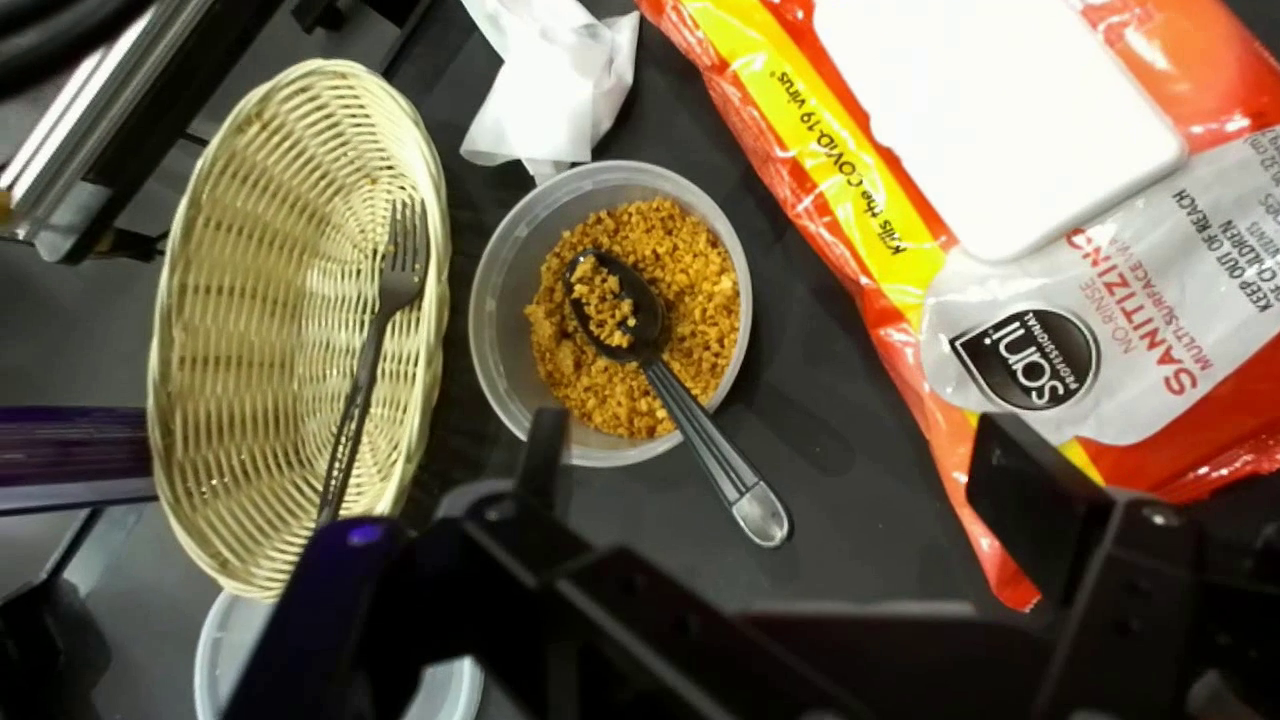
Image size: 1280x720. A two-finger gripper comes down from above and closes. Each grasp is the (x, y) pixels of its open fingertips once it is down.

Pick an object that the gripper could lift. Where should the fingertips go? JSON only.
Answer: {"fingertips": [[347, 380], [426, 398]]}

